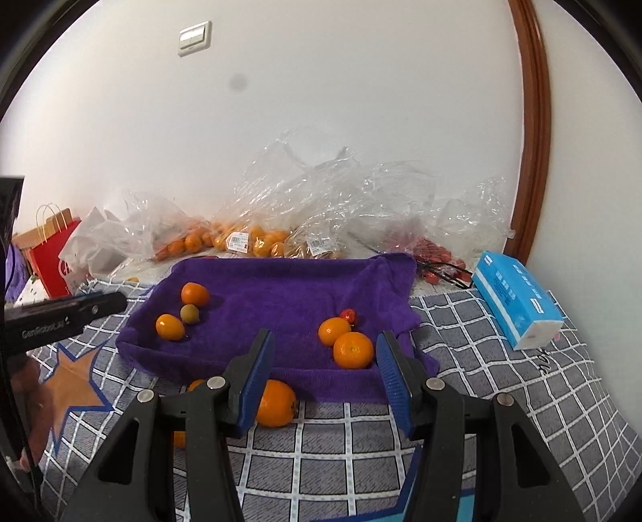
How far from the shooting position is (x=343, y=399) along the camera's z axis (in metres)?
0.211

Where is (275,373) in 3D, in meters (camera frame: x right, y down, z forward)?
(-0.044, 0.088, 0.202)

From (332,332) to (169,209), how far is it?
0.392m

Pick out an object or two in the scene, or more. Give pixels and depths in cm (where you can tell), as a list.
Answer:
- purple towel (281, 289): 36.4 cm
- blue tissue pack (515, 297): 24.9 cm
- red paper bag (51, 256)
- small green-brown fruit (189, 313): 28.1 cm
- small red tomato (348, 315): 29.0 cm

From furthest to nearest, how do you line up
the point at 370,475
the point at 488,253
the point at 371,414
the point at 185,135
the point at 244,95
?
the point at 185,135
the point at 244,95
the point at 488,253
the point at 371,414
the point at 370,475

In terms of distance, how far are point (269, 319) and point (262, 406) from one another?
142 mm

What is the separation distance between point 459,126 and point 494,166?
12.7 cm

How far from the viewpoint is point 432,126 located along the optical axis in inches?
16.28

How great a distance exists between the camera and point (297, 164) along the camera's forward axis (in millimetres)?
411

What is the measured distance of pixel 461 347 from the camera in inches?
10.34

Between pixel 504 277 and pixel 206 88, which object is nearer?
pixel 504 277

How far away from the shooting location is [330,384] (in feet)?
0.671

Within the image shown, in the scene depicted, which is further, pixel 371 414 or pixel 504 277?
pixel 504 277

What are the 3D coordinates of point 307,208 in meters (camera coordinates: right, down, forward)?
(-0.033, -0.121, 0.447)

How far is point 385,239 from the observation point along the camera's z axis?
39.9cm

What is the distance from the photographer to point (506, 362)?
224 mm

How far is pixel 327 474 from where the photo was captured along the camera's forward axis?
14.9cm

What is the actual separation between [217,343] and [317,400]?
5.45 inches
